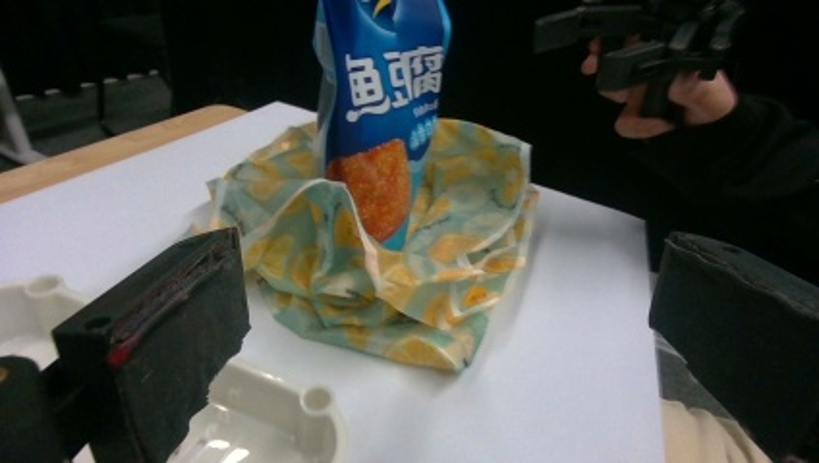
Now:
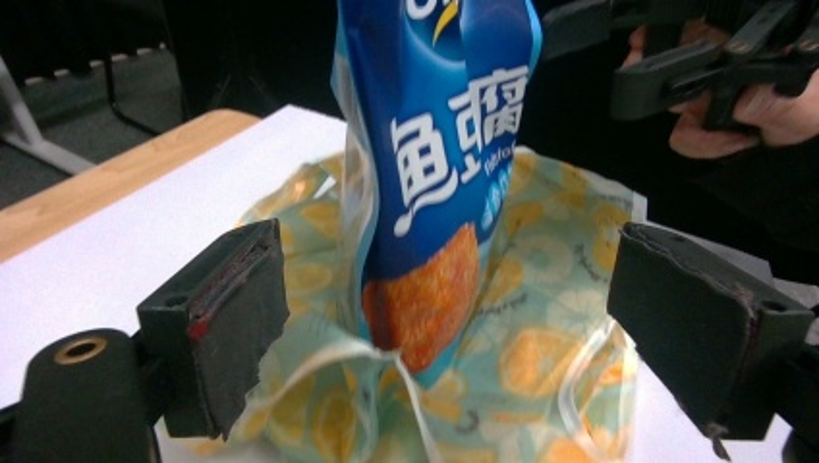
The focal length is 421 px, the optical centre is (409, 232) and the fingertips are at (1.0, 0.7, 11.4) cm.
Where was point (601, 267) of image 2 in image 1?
[505, 199]
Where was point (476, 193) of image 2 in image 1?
[404, 119]
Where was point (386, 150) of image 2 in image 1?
[343, 70]
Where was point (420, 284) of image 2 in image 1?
[364, 166]
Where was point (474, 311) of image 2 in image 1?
[412, 230]
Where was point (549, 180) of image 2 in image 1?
[469, 139]
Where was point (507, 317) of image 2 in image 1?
[434, 230]
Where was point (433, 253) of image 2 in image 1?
[373, 146]
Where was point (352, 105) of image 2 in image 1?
[325, 49]
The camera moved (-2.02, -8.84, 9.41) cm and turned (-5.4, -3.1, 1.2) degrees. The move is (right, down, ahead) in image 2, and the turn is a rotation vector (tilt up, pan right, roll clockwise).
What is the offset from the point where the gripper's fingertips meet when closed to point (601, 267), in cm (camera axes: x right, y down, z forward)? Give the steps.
Match in image 1: (505, 199)
Lens distortion: small
Corrected for the turn = (505, 199) rotated by (5.4, 3.1, -1.2) degrees = (529, 156)
Parallax in y = 156 - 267 = -111 px
Pixels from centre = 156 - 232 = -76 px
Depth = (focal length * move down - pixels from centre * move ahead) / parallax = (421 * (-8.84) - (-76) * 9.41) / (-111) = (-3721.64 - (-715.16)) / (-111) = -3006.48 / (-111) = 27.1 cm
Right of the camera = (x - centre x) * depth / focal length = (601 - 409) * 27.1 / 421 = 12.4 cm
Down from the camera = (y - centre y) * depth / focal length = (267 - 232) * 27.1 / 421 = 2.3 cm
Offset = (right, down, depth) - fingertips = (12.4, 2.3, 27.1) - (1.0, 0.7, 11.4) = (11.4, 1.6, 15.7) cm
Between the fingers? no
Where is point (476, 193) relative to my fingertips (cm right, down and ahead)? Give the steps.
Match in image 1: (404, 119)
Lens distortion: small
Corrected for the turn = (404, 119) rotated by (5.4, 3.1, -1.2) degrees = (424, 75)
Parallax in y = 75 - 193 = -118 px
Pixels from centre = 75 - 232 = -157 px
Depth = (focal length * move down - pixels from centre * move ahead) / parallax = (421 * (-8.84) - (-157) * 9.41) / (-118) = (-3721.64 - (-1477.37)) / (-118) = -2244.27 / (-118) = 19.0 cm
Right of the camera = (x - centre x) * depth / focal length = (476 - 409) * 19.0 / 421 = 3.0 cm
Down from the camera = (y - centre y) * depth / focal length = (193 - 232) * 19.0 / 421 = -1.8 cm
Offset = (right, down, depth) - fingertips = (3.0, -1.8, 19.0) - (1.0, 0.7, 11.4) = (2.0, -2.5, 7.6) cm
Between the fingers? no
